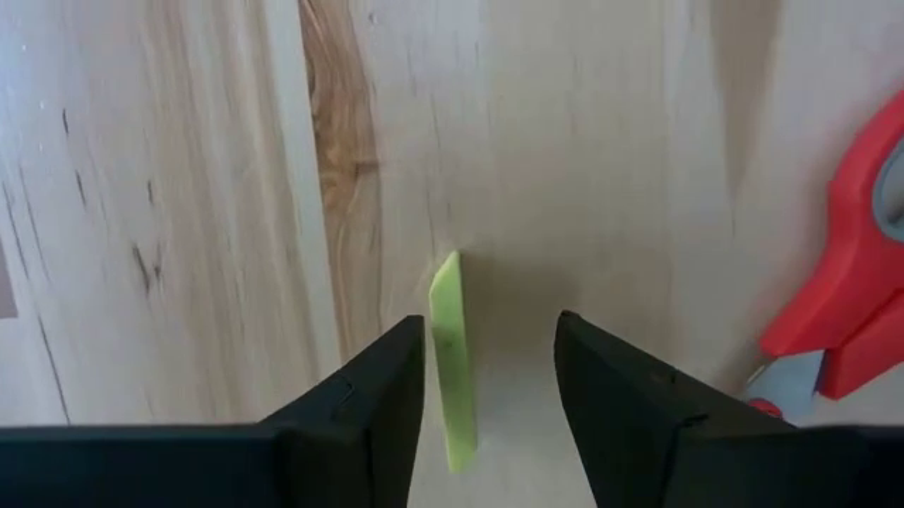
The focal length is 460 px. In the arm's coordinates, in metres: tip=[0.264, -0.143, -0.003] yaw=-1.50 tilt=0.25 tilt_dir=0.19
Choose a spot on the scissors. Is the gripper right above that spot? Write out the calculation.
Scissors: pixel (834, 337)
Going straight down, the gripper lands at: (494, 324)
Offset right in the image ≈ 0.083 m
Offset up in the image ≈ -0.001 m
Image right, in the arm's axes = (cos(yaw), sin(yaw)) = (cos(-1.50), sin(-1.50)) = (0.071, -0.997)
Image up, in the arm's axes = (-sin(yaw), cos(yaw)) = (0.997, 0.071)
Move = offset right × image right + offset up × image up = 0.083 × (0.071, -0.997) + (-0.001) × (0.997, 0.071) = (0.005, -0.083) m
Goal = tip + move = (0.264, -0.143) + (0.005, -0.083) = (0.269, -0.226) m
Length of the move = √(0.005² + (-0.083)²) = 0.083 m
Lined up (within 0.02 m)? 0.083 ≥ 0.02, so no
